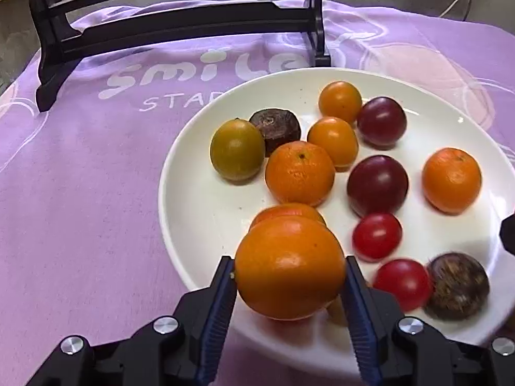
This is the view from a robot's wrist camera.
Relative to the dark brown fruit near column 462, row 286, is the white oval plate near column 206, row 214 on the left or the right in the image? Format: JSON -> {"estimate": "left"}
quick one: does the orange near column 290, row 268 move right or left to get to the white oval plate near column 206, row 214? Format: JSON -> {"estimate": "left"}
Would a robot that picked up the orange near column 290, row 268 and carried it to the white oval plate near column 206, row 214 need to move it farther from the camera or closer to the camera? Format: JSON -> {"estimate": "farther"}
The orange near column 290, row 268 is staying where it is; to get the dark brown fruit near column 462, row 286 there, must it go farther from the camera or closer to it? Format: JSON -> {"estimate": "closer"}
